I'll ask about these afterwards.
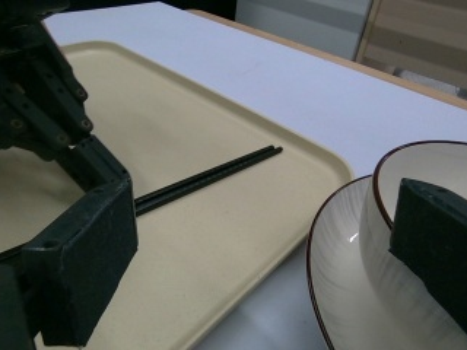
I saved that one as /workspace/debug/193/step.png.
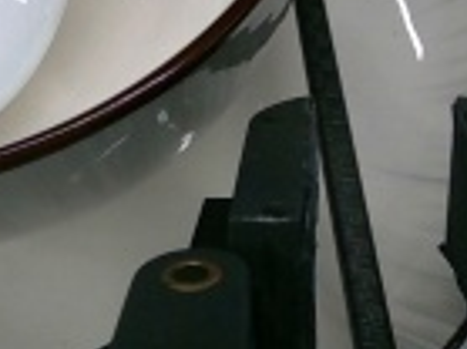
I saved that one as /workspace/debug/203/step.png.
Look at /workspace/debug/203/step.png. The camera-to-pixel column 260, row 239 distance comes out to 7.5cm.
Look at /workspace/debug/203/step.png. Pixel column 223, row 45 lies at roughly 8.7cm from the camera.
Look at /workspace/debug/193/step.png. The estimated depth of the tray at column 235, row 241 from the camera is 18.5cm.
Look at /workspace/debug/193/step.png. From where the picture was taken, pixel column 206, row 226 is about 19.3cm away.
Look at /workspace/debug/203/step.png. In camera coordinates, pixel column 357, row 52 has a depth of 15.3cm.
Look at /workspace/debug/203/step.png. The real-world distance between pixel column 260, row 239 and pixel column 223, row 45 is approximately 2.5cm.
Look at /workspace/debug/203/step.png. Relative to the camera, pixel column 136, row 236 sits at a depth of 14.7cm.
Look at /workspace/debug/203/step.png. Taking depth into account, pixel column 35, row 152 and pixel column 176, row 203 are 7.0cm apart.
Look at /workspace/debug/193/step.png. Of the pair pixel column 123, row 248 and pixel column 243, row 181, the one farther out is pixel column 243, row 181.
